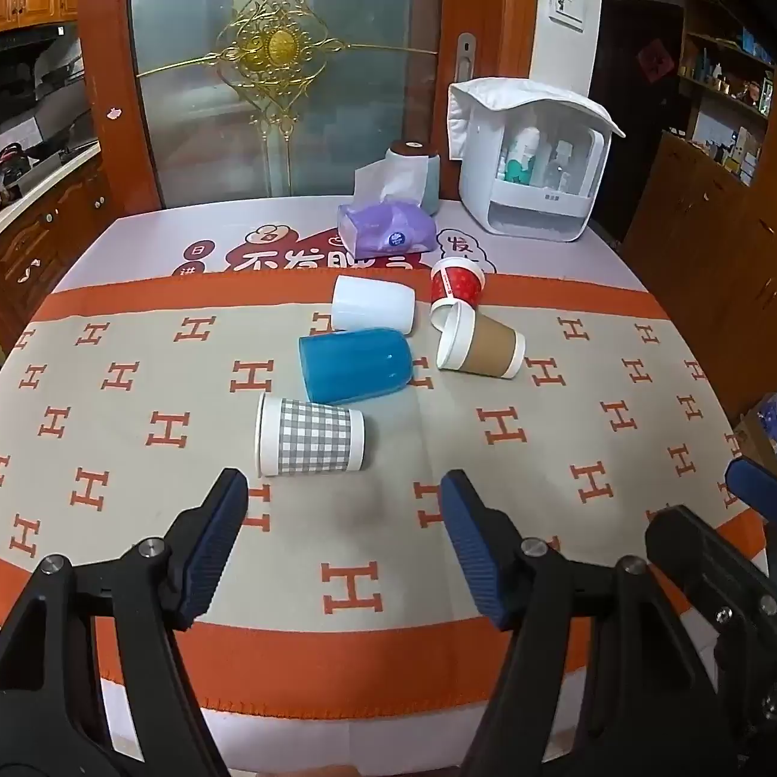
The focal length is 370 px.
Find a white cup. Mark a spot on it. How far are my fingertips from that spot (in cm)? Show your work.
Where the fingertips would meet: at (345, 472), depth ≈ 13.1 cm
White cup: at (363, 303), depth ≈ 41.2 cm
Forward = object depth − fingertip depth = 41.2 − 13.1 = 28.1 cm
Right of the fingertips ≈ 1.9 cm
Down from the fingertips ≈ -11.8 cm
Total distance = √(forward² + right² + down²) = √(28.1² + 1.9² + (-11.8)²) = 30.5 cm
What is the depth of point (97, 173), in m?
1.431
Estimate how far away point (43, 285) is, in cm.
115.8
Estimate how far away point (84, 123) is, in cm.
129.1
